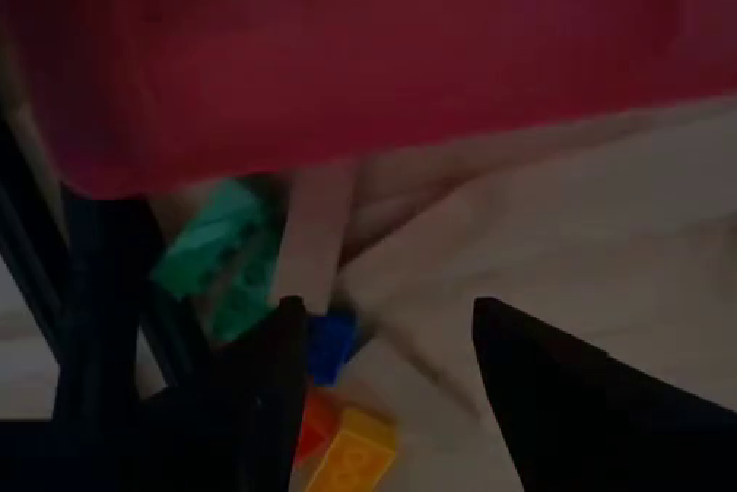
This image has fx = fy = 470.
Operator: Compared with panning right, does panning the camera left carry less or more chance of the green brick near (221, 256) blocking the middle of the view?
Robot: more
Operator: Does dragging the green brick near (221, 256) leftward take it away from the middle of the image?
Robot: yes
